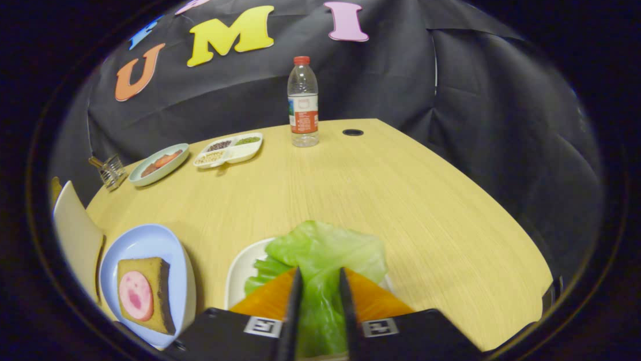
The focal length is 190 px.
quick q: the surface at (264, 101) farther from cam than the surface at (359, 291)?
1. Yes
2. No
1.
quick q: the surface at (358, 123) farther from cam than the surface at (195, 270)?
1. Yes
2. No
1.
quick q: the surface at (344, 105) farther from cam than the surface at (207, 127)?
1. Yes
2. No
1.
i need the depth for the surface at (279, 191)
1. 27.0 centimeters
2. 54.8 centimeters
1.
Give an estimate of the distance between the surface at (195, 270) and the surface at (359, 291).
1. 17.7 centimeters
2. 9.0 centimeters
1.
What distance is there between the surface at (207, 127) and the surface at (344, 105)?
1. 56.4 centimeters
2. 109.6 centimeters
1.
